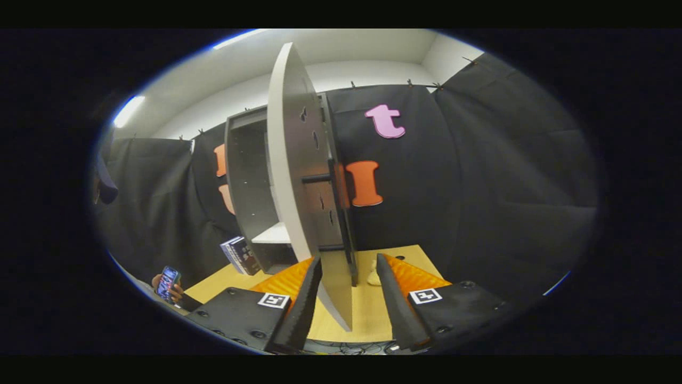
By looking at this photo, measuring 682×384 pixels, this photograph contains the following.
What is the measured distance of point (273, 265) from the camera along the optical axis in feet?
2.345

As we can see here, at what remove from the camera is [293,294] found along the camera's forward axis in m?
0.077

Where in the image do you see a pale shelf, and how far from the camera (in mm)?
[274, 234], 660 mm

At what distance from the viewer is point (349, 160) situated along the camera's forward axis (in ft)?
2.872

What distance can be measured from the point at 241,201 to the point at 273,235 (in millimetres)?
228

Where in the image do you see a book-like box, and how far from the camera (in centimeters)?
[240, 255], 68.9 centimeters

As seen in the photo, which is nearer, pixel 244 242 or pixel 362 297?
pixel 362 297

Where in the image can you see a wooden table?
(373,314)

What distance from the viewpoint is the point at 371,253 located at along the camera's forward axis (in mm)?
858

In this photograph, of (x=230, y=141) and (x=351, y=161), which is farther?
(x=351, y=161)

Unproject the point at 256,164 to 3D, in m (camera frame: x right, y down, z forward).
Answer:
(-0.454, -0.136, 0.696)

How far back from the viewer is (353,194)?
2.958 ft

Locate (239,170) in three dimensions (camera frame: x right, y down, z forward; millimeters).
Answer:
(-474, -91, 576)

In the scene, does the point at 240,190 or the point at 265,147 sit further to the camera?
the point at 265,147

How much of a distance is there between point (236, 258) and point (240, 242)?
4.36 inches

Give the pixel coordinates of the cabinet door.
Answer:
[290,159]

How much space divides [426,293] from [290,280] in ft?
0.310

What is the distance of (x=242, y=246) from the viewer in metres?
0.723

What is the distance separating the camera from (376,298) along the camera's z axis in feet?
1.604

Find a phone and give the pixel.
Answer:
[169,282]

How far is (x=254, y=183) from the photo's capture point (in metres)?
0.675

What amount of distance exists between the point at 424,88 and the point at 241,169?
1.217 metres
